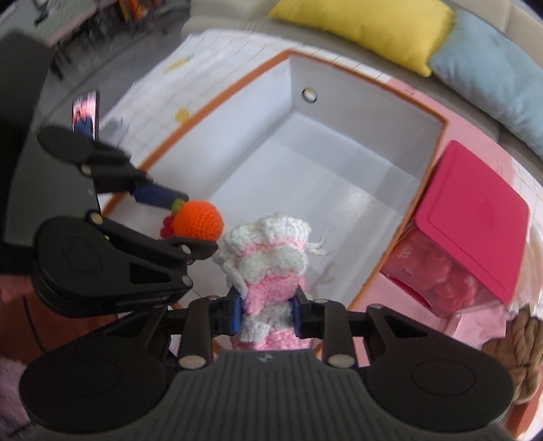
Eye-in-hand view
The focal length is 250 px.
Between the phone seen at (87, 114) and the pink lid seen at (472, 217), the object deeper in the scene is the phone.
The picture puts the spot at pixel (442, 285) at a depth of 196 millimeters.
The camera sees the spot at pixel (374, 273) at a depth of 155 millimeters.
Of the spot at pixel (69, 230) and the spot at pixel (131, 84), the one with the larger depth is the spot at pixel (131, 84).
